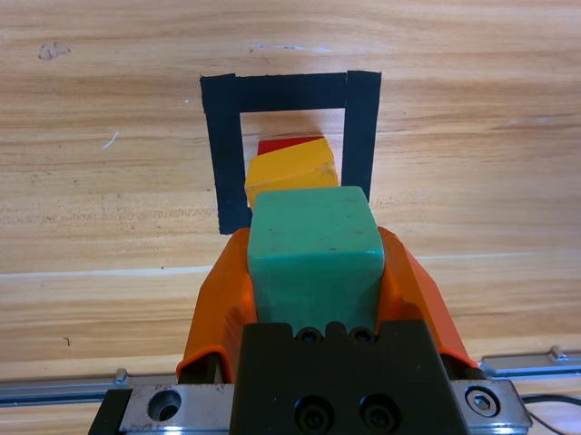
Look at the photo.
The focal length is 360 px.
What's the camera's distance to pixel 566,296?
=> 29.3 centimeters
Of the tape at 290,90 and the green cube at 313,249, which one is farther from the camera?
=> The tape
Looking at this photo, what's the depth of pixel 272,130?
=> 21.6 centimeters
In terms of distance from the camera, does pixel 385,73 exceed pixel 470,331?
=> No
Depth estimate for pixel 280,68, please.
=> 19.9 centimeters
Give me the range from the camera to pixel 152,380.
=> 31.4 centimeters
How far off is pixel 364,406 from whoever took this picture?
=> 6.2 centimeters
